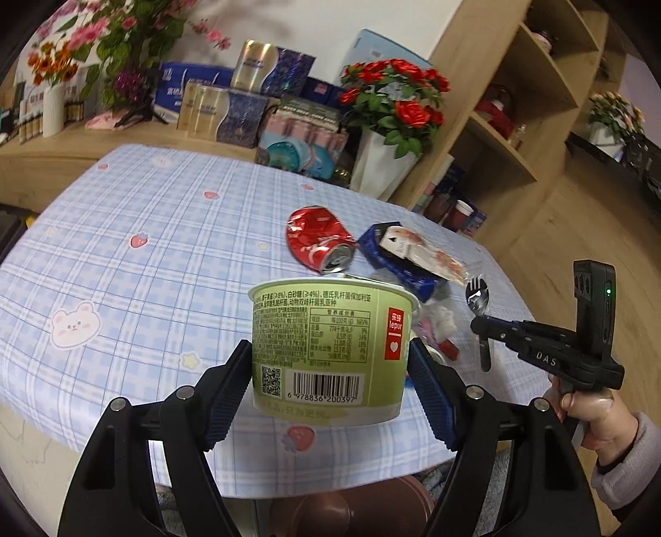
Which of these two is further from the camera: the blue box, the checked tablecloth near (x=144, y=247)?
The blue box.
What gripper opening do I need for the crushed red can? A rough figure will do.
11 centimeters.
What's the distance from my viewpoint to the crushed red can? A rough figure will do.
32 centimeters.
